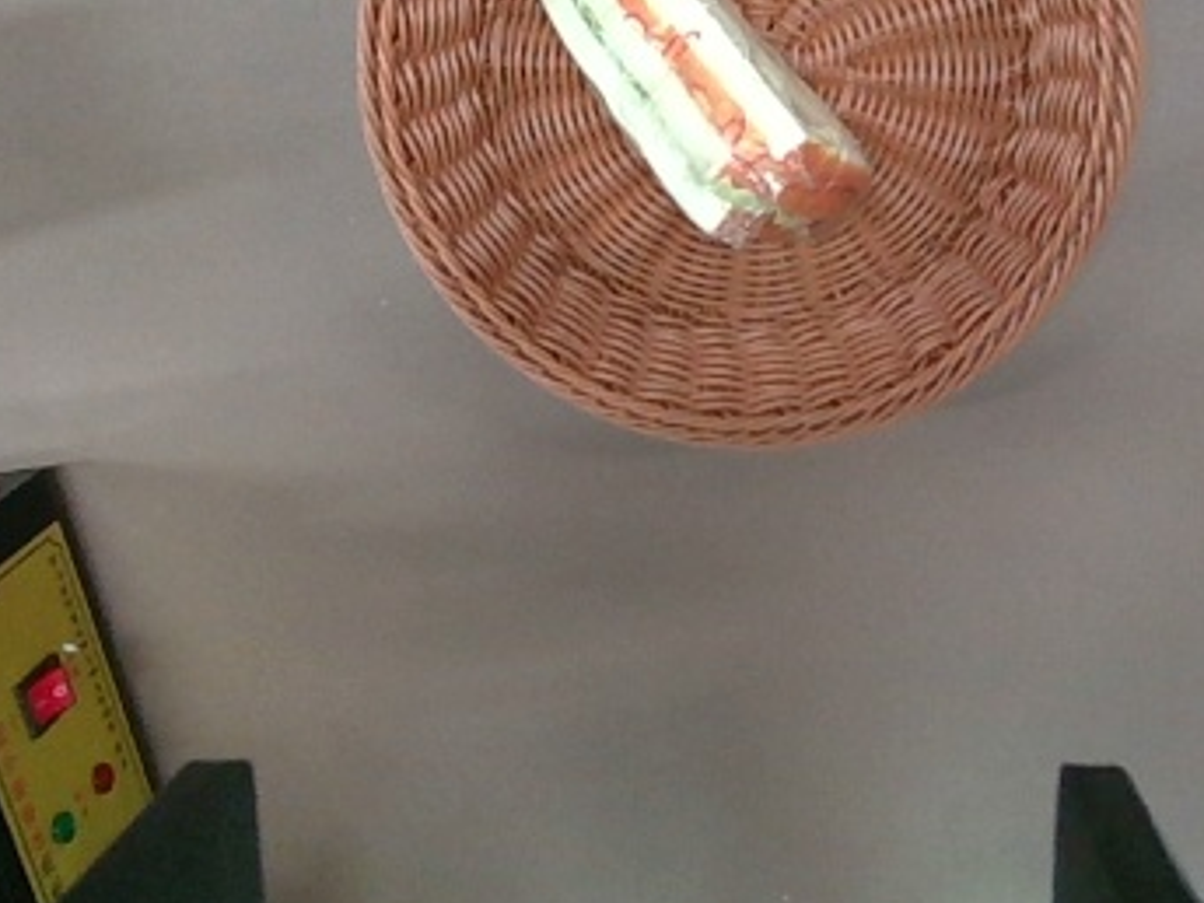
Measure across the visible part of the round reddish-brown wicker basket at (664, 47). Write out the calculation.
True size ≈ 28.7 cm
Endpoints: (362, 47), (1139, 47)
Apparent size = 1139 − 362 = 777 px
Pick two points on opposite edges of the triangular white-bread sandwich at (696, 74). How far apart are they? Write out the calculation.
True size ≈ 5.5 cm
Endpoints: (631, 135), (749, 25)
Apparent size = √((749 − 631)² + (135 − 25)²) = 161 px
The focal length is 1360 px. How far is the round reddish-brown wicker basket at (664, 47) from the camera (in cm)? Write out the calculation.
Distance from the camera = focal length × true size / apparent size = 1360 × 28.7 / 777 = 50.2 cm
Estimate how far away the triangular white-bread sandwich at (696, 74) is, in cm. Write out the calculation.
Distance from the camera = focal length × true size / apparent size = 1360 × 5.5 / 161 = 46.5 cm
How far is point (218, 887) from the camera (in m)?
0.138
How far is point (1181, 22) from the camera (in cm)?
54.8
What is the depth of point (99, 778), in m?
0.620
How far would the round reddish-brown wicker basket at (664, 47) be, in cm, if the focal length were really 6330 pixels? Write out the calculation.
Distance from the camera = focal length × true size / apparent size = 6330 × 28.7 / 777 = 233.8 cm
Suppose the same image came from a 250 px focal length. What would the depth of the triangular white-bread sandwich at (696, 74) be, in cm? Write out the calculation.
Distance from the camera = focal length × true size / apparent size = 250 × 5.5 / 161 = 8.5 cm
